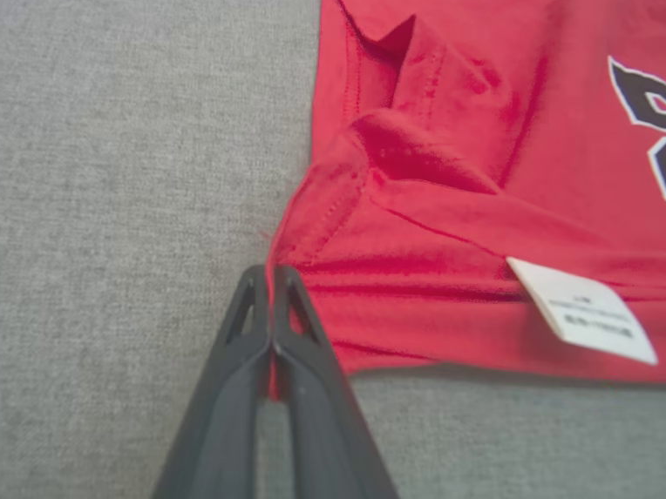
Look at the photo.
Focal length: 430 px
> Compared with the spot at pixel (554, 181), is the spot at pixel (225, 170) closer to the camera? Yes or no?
Yes
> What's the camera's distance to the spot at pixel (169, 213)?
Around 12.4 cm
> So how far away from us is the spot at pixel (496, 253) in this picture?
Around 13.4 cm
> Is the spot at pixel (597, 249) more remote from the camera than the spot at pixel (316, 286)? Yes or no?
Yes
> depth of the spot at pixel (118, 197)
Around 12.2 cm
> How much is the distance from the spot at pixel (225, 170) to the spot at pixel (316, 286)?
Around 5.0 cm
